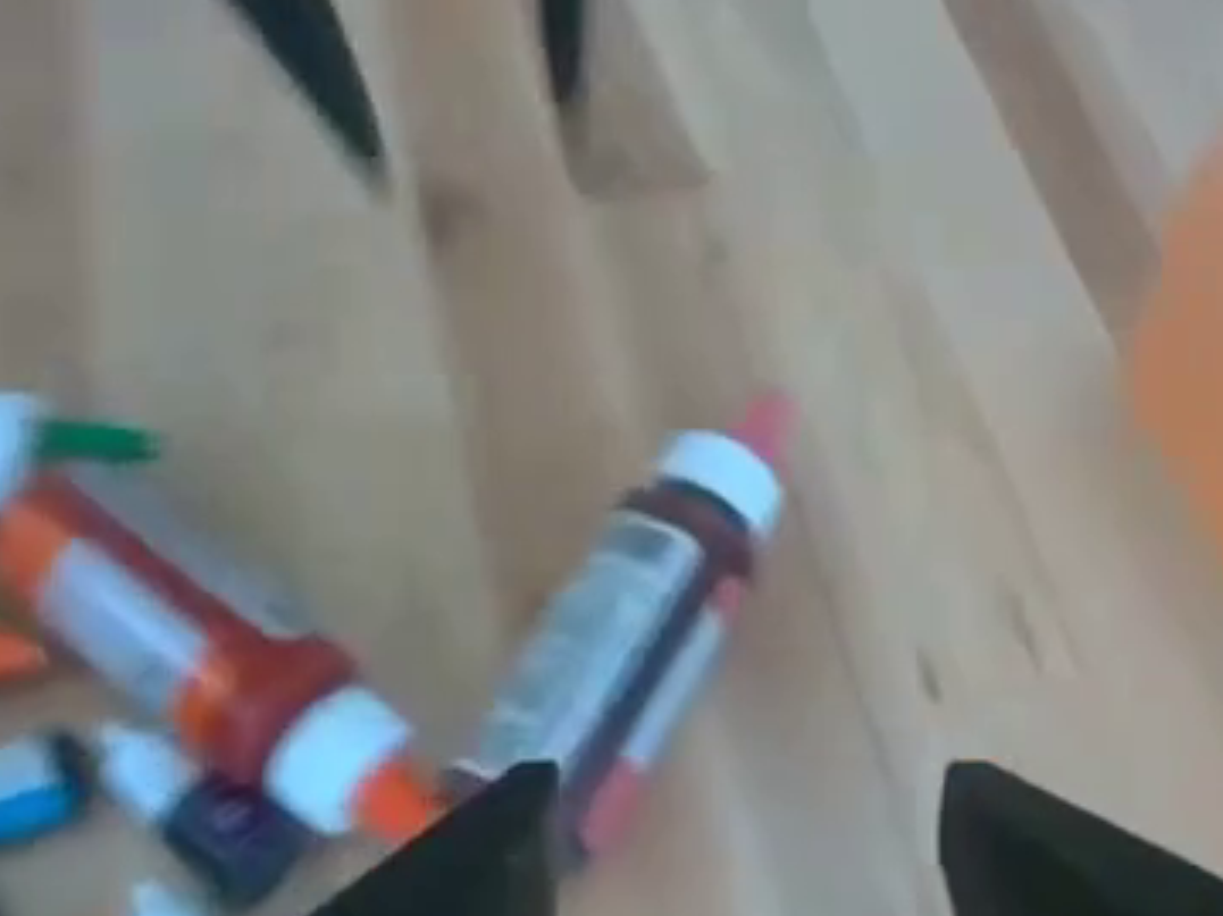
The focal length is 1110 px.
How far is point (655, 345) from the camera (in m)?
0.29
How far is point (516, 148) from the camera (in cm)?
31.5
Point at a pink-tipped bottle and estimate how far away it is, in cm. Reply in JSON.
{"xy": [642, 635], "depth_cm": 22.1}
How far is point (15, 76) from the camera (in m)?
0.32
